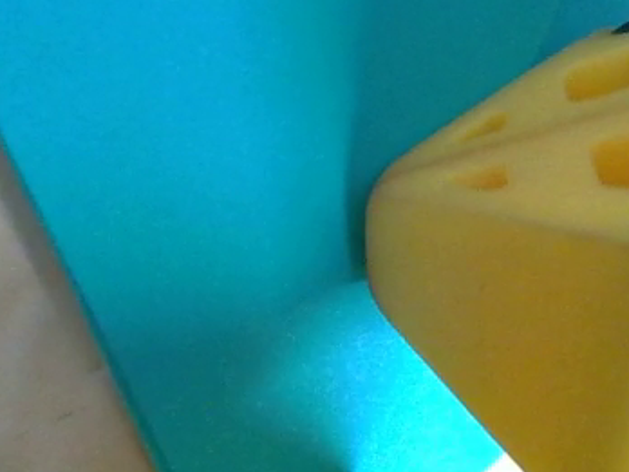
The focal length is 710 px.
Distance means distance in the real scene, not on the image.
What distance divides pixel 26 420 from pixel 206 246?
2.3cm

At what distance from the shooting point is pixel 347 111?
0.244 feet

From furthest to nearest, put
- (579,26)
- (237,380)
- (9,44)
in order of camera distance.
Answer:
(579,26) → (237,380) → (9,44)

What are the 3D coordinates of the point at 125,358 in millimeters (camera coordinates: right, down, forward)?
(-18, 12, 67)

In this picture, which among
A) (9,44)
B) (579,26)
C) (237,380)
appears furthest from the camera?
(579,26)

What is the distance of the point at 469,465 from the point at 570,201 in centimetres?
6.3

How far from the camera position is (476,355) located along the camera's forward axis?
0.067m

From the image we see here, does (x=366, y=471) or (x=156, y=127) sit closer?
(x=156, y=127)

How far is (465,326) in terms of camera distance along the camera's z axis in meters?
0.066

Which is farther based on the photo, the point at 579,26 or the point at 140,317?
the point at 579,26

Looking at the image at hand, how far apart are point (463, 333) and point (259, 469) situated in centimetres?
2.9

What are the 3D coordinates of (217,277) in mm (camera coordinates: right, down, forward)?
(-9, 4, 70)

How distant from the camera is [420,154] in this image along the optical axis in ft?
0.251

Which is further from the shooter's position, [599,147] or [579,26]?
[579,26]

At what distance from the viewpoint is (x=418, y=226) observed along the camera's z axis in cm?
6.8

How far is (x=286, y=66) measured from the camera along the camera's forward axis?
0.068m

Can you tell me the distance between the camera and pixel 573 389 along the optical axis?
0.185 feet

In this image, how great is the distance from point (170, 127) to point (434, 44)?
0.108ft

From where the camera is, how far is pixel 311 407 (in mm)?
82

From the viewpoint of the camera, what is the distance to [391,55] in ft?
0.249

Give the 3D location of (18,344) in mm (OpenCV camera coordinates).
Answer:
(-26, 9, 62)

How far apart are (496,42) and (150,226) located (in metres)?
0.048

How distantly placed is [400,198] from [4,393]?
4.1 cm
